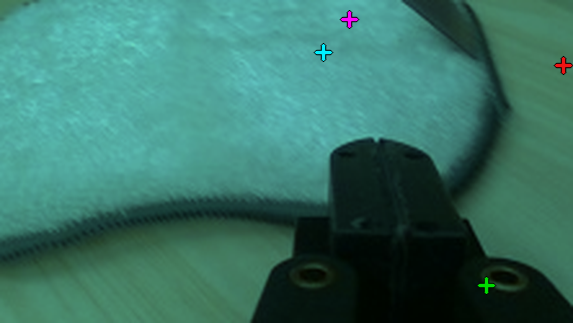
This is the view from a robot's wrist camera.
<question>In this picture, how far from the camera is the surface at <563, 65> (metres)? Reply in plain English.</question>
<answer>As far as I can tell, the surface at <563, 65> is 0.161 m from the camera.</answer>
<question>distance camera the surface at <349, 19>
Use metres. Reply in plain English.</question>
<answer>Looking through the camera, the surface at <349, 19> is about 0.171 m away.</answer>
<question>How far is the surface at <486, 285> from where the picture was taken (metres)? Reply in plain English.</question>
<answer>The photo places the surface at <486, 285> at a depth of 0.067 m.</answer>
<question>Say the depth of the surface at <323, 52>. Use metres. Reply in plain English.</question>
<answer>The distance between the lens and the surface at <323, 52> is 0.167 m.</answer>
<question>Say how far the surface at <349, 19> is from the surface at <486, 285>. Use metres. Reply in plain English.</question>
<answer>The 3D distance between the surface at <349, 19> and the surface at <486, 285> comes to 0.120 m.</answer>
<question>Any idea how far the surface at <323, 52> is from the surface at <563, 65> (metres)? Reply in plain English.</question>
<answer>In the real scene, the surface at <323, 52> and the surface at <563, 65> are separated by 0.071 m, point to point.</answer>
